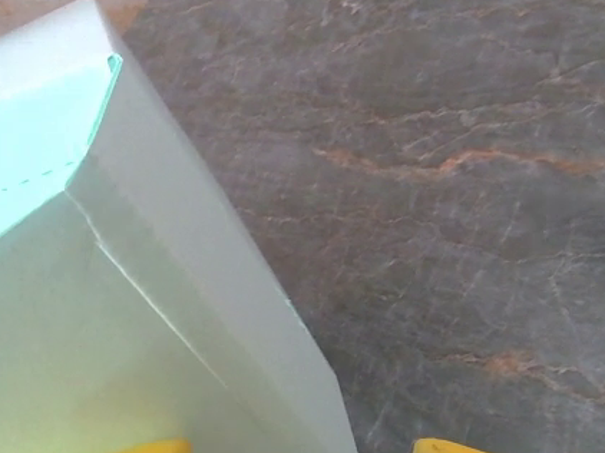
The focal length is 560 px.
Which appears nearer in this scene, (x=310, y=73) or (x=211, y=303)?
(x=211, y=303)

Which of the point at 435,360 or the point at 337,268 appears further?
the point at 337,268

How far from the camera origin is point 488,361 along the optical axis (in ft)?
0.824

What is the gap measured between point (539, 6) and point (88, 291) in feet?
1.037

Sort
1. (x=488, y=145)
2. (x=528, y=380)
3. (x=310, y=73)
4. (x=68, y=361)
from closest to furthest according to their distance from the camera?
(x=68, y=361), (x=528, y=380), (x=488, y=145), (x=310, y=73)

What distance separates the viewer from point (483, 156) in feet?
0.973

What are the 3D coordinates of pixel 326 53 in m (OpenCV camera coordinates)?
(0.017, -0.123, 0.406)

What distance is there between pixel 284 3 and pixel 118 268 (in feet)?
1.402

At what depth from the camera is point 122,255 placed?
0.078m

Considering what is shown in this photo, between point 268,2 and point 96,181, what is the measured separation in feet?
1.445

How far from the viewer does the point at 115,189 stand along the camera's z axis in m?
0.077

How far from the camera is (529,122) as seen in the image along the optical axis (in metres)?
0.289

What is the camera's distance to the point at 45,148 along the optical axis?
0.104 m

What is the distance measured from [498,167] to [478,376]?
0.108 m

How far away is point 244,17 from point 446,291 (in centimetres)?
32.3

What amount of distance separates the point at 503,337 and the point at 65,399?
0.212 meters

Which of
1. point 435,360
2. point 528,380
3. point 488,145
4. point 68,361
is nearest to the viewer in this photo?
point 68,361

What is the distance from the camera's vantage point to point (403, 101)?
345 millimetres

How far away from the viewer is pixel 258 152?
1.325 feet

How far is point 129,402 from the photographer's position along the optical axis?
87 millimetres

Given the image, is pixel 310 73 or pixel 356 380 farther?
pixel 310 73

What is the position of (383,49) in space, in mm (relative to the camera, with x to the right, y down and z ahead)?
(53, -116, 374)

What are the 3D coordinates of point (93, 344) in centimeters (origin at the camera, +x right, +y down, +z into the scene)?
(-3.1, 1.8, 8.2)
